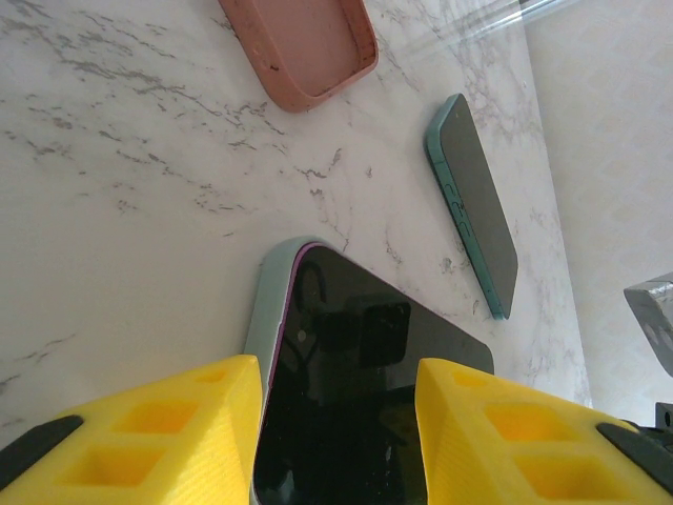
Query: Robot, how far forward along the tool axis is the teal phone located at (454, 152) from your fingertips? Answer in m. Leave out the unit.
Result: 0.168
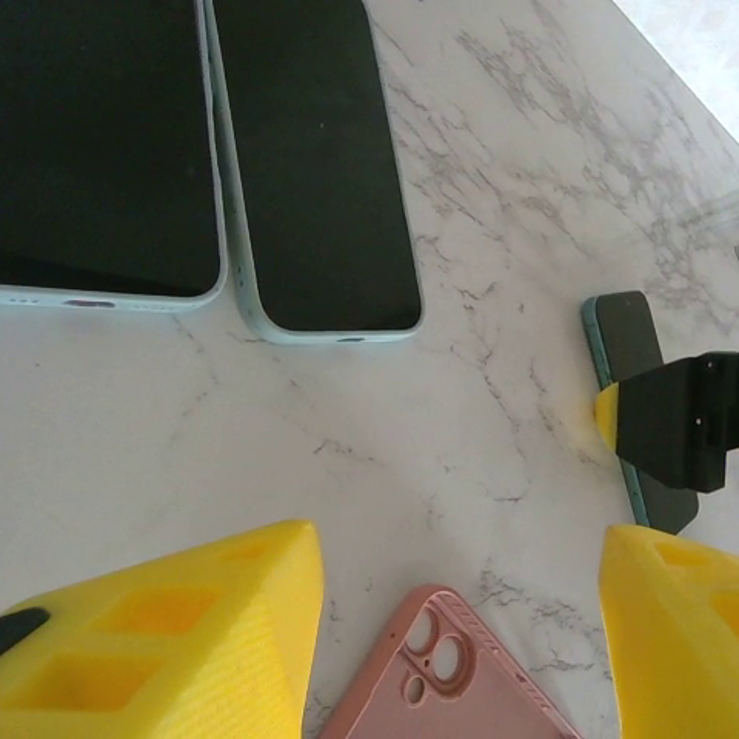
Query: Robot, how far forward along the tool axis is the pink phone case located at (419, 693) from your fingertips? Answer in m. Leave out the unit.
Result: 0.055
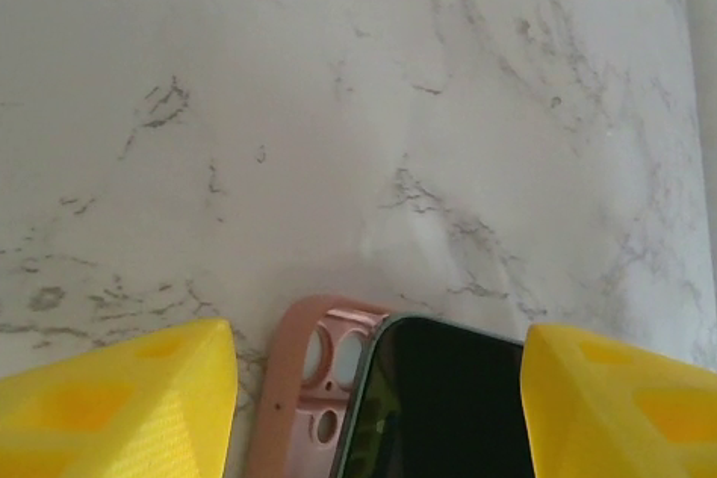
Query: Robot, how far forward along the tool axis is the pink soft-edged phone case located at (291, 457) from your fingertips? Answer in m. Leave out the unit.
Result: 0.013
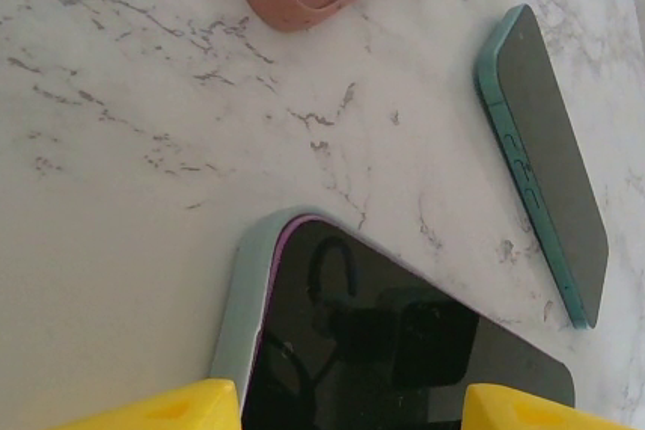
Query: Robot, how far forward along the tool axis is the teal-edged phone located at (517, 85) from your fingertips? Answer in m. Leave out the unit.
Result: 0.169
